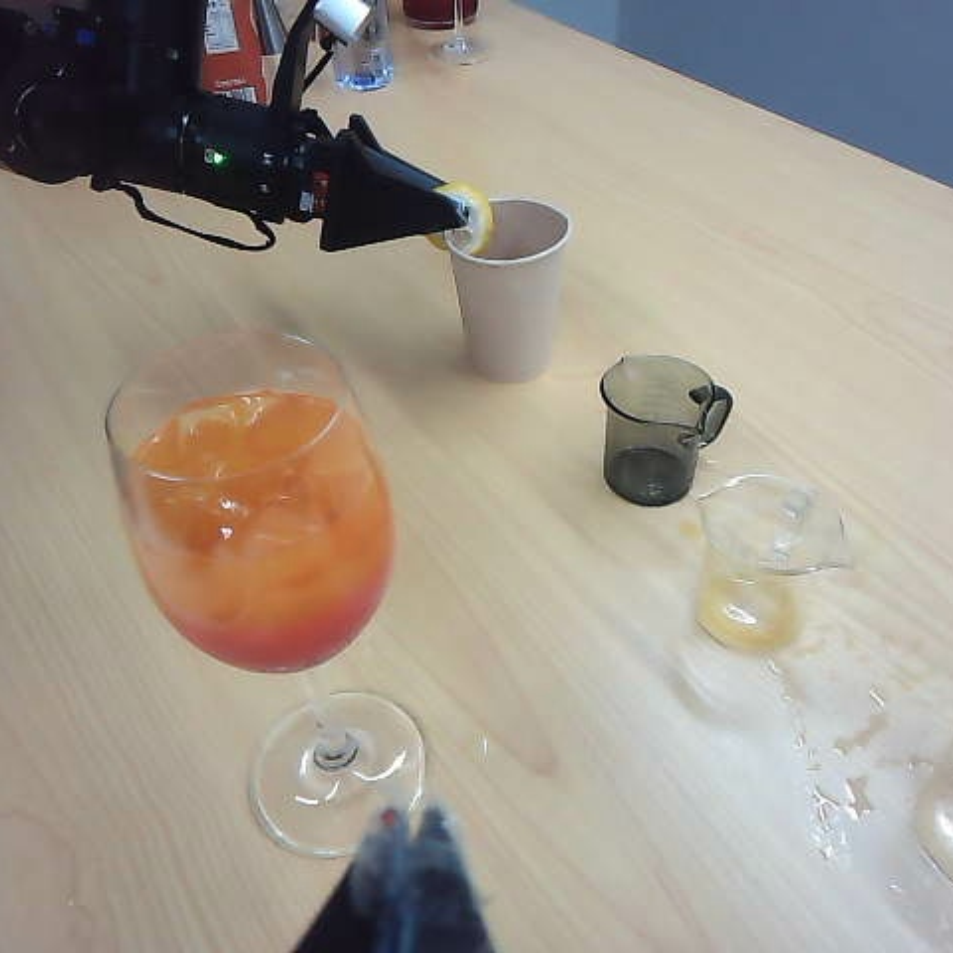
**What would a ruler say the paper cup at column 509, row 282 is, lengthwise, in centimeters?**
It comes to about 10.9 centimeters.

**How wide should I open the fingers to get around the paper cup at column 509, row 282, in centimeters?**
Around 6.1 centimeters across.

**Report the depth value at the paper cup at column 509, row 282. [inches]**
The paper cup at column 509, row 282 sits about 20.0 inches away.

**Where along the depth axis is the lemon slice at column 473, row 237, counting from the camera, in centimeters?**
Approximately 54.3 centimeters.

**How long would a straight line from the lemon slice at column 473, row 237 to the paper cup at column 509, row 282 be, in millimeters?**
I'd say 54 millimeters.

